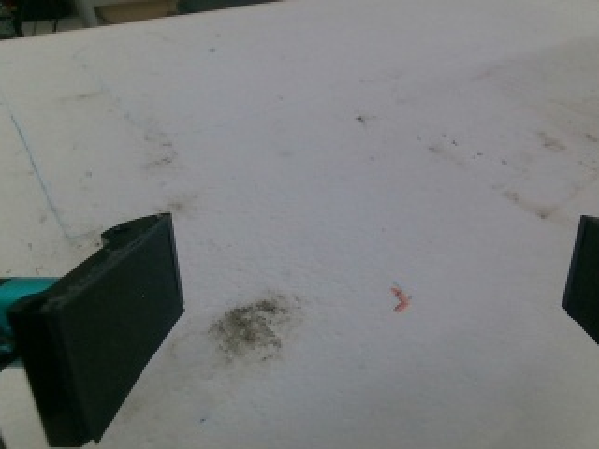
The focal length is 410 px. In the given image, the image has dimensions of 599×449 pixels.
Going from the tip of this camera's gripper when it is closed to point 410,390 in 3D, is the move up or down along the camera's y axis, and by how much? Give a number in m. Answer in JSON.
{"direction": "down", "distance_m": 0.044}

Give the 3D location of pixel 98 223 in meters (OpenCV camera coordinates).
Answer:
(-0.084, 0.000, 0.177)

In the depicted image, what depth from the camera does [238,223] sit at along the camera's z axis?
178 mm

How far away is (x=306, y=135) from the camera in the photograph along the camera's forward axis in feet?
0.785

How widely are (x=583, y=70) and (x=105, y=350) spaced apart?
0.438 meters

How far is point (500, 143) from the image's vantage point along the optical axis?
23.8cm

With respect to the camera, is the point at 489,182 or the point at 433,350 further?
the point at 489,182

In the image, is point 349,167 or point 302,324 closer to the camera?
point 302,324

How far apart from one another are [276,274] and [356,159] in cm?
9.3

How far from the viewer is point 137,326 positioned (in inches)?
3.16

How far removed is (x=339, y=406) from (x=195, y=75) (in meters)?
0.262

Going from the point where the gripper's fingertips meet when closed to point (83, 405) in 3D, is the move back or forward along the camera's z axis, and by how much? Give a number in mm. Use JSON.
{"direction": "back", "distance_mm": 47}

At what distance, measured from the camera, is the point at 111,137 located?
0.233 m

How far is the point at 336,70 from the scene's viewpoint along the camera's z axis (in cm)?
32.3

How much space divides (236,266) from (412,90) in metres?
0.211

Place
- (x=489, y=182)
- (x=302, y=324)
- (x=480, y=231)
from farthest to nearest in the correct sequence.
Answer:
(x=489, y=182), (x=480, y=231), (x=302, y=324)

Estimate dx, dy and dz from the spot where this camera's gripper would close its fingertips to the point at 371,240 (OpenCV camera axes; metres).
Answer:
(0.011, 0.000, 0.060)

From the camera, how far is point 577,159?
22.5 cm

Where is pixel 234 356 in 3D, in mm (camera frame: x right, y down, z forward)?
(-20, 41, 129)

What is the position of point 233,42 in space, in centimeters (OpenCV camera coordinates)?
(-5.8, -16.2, 36.5)

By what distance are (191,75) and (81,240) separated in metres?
0.177

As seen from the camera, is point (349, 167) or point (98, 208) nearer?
point (98, 208)

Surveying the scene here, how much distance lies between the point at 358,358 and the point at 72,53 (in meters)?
0.334

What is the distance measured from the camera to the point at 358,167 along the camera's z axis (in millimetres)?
214

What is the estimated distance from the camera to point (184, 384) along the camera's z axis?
0.122 metres

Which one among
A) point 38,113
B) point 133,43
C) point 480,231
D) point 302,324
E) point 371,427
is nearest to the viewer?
point 371,427

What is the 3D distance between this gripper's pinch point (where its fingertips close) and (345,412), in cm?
4.8
